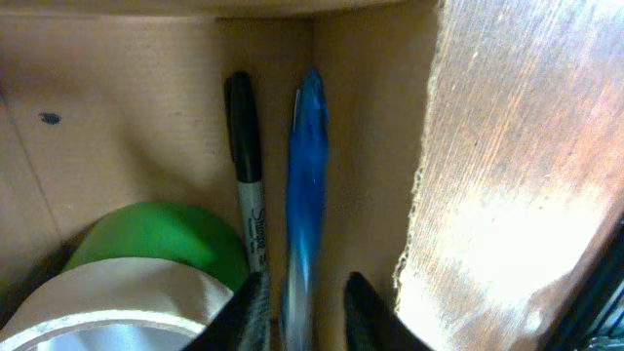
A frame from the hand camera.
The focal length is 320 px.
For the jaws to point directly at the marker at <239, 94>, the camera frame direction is up.
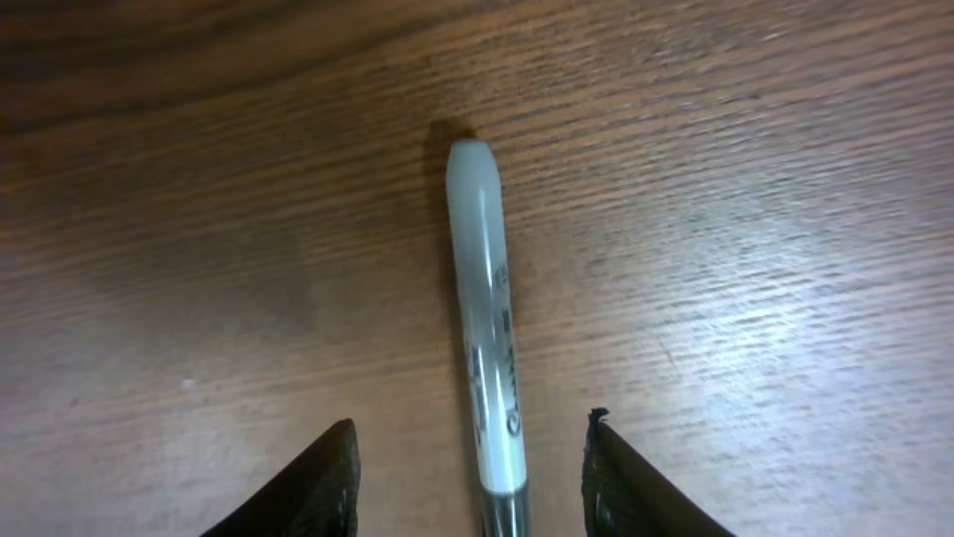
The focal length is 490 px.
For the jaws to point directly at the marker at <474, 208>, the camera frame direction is up.
